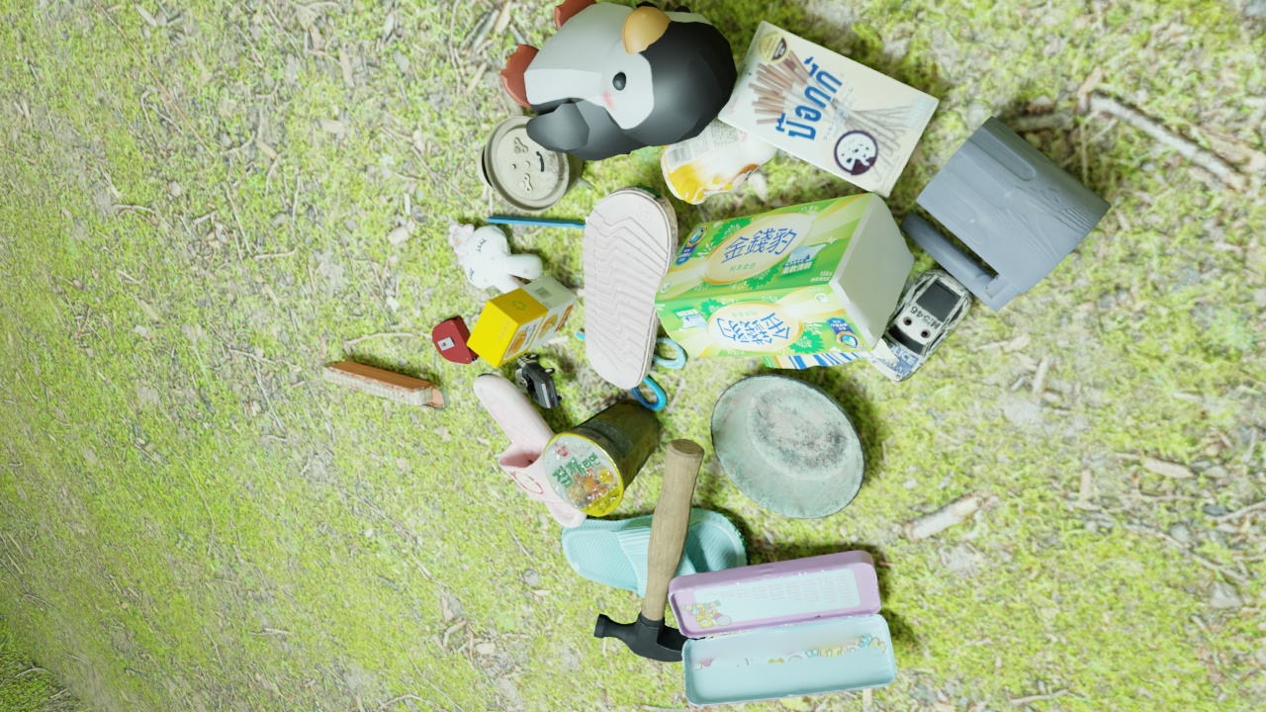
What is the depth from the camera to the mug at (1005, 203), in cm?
67.4
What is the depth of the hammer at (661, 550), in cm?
96.1
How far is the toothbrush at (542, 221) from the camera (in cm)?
93.7
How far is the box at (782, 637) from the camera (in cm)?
92.3
